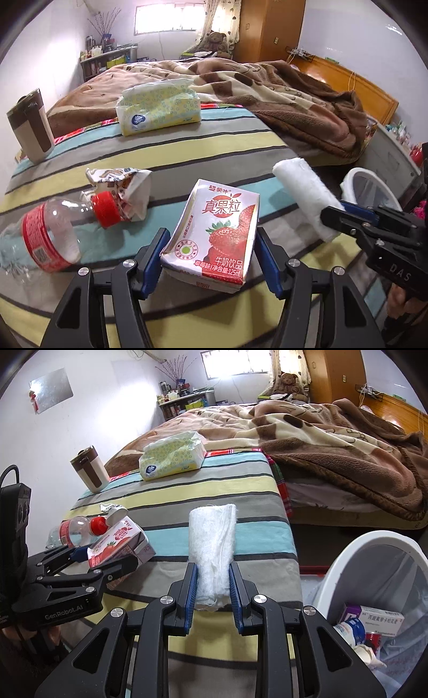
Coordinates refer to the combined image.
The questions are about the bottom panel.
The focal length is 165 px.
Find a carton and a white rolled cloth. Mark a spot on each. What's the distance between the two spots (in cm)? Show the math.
Carton: pixel (117, 542), depth ~ 15.1 cm
White rolled cloth: pixel (210, 537), depth ~ 13.6 cm
Gap across the image ~ 9.7 cm
Depth gap = 15.1 - 13.6 = 1.5 cm
Distance = sqrt(gap across the image**2 + depth gap**2) = sqrt(9.7**2 + 1.5**2) = 9.8 cm
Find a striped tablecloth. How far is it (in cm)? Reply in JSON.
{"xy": [213, 483], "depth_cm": 26.0}
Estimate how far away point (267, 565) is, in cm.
14.6
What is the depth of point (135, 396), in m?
1.335
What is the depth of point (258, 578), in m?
0.140
